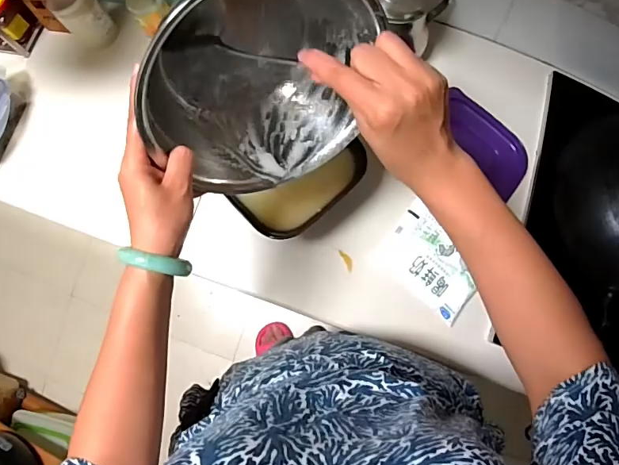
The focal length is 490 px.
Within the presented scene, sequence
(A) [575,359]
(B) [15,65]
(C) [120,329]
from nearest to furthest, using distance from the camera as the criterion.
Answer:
(A) [575,359], (C) [120,329], (B) [15,65]

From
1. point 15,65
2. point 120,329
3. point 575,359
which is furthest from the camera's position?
point 15,65

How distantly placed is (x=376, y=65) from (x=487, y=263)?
0.172 meters

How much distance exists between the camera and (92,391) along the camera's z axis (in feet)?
1.224

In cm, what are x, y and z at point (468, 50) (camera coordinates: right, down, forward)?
(26.9, -30.3, 74.2)

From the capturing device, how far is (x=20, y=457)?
943 millimetres

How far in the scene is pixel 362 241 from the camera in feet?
2.258

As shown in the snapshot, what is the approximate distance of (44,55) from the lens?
77.8cm

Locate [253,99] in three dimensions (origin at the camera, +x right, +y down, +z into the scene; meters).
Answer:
(-0.058, -0.144, 0.511)

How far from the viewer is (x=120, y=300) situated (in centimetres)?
38.6

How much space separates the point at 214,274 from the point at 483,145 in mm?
463

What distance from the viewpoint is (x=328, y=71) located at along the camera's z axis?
13.19 inches

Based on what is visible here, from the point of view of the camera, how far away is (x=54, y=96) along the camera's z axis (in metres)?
0.770

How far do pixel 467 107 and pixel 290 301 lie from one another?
403 millimetres

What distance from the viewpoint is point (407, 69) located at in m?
0.326

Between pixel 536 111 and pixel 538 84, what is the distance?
0.186 ft

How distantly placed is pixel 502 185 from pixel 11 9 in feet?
2.941

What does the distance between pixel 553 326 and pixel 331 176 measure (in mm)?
345

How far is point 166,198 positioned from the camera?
1.257 ft

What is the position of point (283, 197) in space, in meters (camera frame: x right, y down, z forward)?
(-0.033, -0.044, 0.615)

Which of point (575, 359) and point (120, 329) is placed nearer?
point (575, 359)
